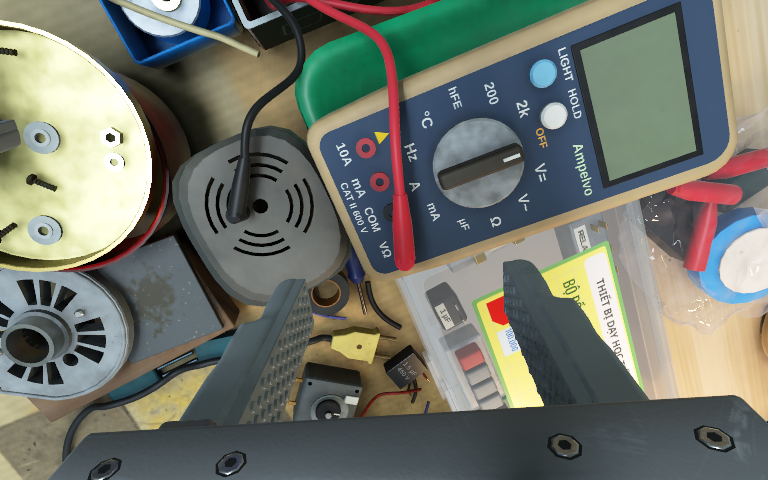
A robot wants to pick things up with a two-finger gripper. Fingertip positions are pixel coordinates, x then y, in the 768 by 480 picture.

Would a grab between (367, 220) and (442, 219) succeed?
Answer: Yes

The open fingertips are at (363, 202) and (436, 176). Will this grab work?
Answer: Yes

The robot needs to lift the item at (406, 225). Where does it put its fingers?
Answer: [[369, 168], [432, 165]]

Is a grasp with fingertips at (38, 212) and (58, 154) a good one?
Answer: Yes

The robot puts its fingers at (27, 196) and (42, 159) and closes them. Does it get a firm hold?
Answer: Yes

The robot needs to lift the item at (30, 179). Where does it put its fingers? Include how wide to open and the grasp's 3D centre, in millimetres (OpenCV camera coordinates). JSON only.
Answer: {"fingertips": [[39, 203], [54, 163]], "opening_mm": 27, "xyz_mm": [-202, -34, 264]}

